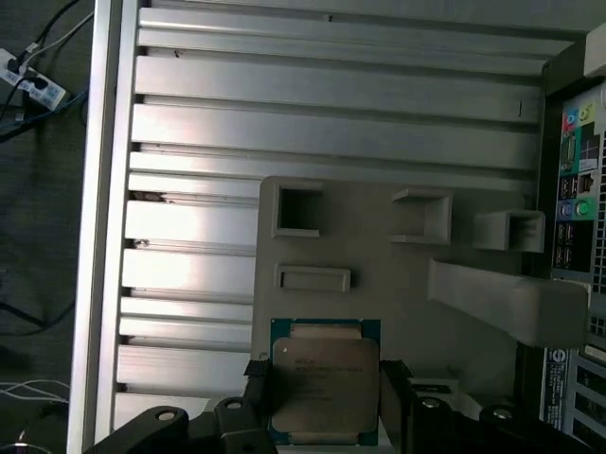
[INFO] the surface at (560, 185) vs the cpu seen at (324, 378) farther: surface at (560, 185)
